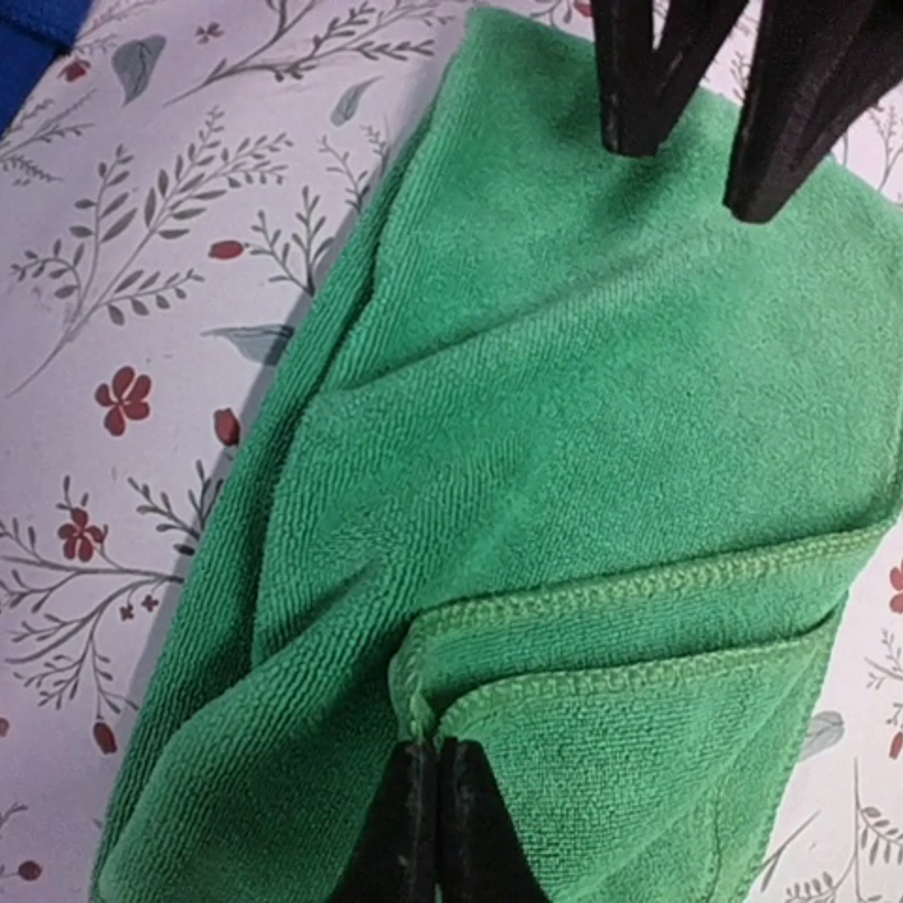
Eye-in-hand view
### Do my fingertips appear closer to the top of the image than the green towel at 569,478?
nope

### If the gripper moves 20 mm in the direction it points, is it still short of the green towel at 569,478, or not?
yep

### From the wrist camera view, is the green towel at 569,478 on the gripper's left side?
nope

